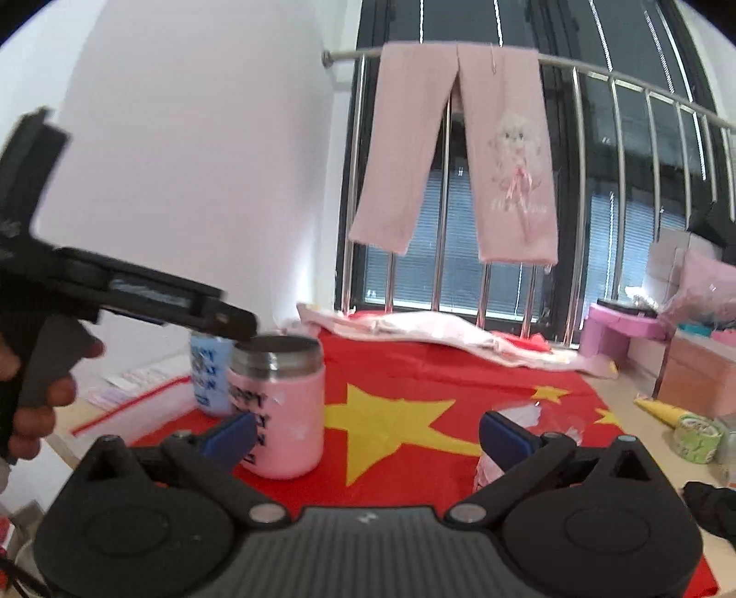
### Determine whether the surface at (143, 122) or the surface at (655, 301) is closer to the camera.
surface at (143, 122)

### At what distance from the camera does the surface at (504, 96) appear (centimetres)? Digits only.
71.7

### Find a blue cup and give the pixel.
(209, 380)

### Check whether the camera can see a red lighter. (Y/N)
N

### Can you see the cloth? (Y/N)
Y

